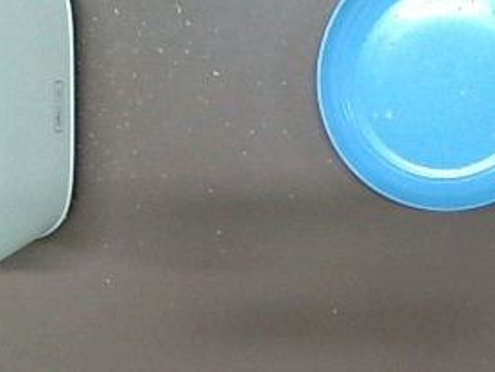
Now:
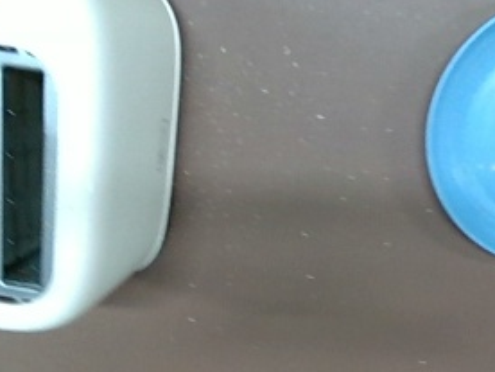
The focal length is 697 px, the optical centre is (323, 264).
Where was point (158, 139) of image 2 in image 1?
[52, 100]
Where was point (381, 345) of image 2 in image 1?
[293, 297]
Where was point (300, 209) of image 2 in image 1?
[204, 166]
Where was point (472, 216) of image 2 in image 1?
[369, 164]
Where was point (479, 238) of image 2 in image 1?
[377, 184]
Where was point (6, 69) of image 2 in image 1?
out of view
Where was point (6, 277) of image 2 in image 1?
out of view
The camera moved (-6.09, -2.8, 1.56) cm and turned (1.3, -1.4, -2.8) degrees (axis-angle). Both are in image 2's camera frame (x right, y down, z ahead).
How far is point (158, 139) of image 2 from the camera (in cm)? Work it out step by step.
Match in image 1: (52, 100)
Lens distortion: small
With the camera's turn undone = (52, 100) rotated by (-1.3, 1.4, 2.8) degrees = (81, 106)
Shift in x = 81 - 158 = -77 px
Pixels from centre = 81 - 323 = -242 px
Depth = (focal length · move right - pixels from centre · move ahead) / shift = (697 · (-6.09) - (-242) · 1.56) / (-77) = (-4244.73 - (-377.52)) / (-77) = -3867.21 / (-77) = 50.2 cm
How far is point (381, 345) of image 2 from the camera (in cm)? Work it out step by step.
Match in image 1: (293, 297)
Lens distortion: small
With the camera's turn undone = (293, 297) rotated by (-1.3, 1.4, 2.8) degrees = (308, 312)
Shift in x = 308 - 381 = -73 px
Pixels from centre = 308 - 323 = -15 px
Depth = (focal length · move right - pixels from centre · move ahead) / shift = (697 · (-6.09) - (-15) · 1.56) / (-73) = (-4244.73 - (-23.4)) / (-73) = -4221.33 / (-73) = 57.8 cm
